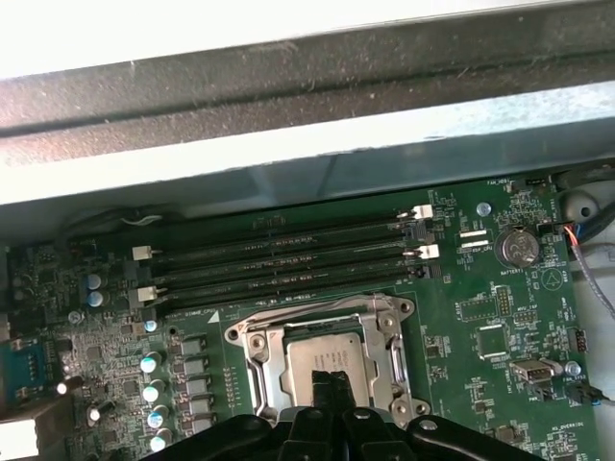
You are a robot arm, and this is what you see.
### Looking at the coin battery at <521, 248>, how wide is it? Give it in millimeters. Number only.
23

### Measure the straight-line distance from the thin metal lever at <288, 324> to the cpu at <322, 359>. Give it in millimeters. Number only.
25

### What distance separates the cpu at <322, 359> from the camera? Give it in millimeters. Number only.
197

